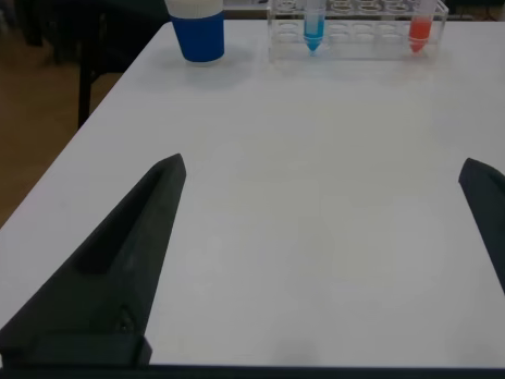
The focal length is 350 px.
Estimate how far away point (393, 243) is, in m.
0.274
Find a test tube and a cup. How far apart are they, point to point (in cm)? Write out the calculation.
Test tube: pixel (313, 29), depth ≈ 47.5 cm
Cup: pixel (193, 26), depth ≈ 45.1 cm
Difference in the image plane ≈ 15.7 cm
Depth difference = 47.5 - 45.1 = 2.4 cm
Straight-line distance = √(difference in the image plane² + depth difference²) = √(15.7² + 2.4²) = 15.9 cm
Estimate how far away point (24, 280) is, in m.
0.250
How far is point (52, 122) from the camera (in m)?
1.680
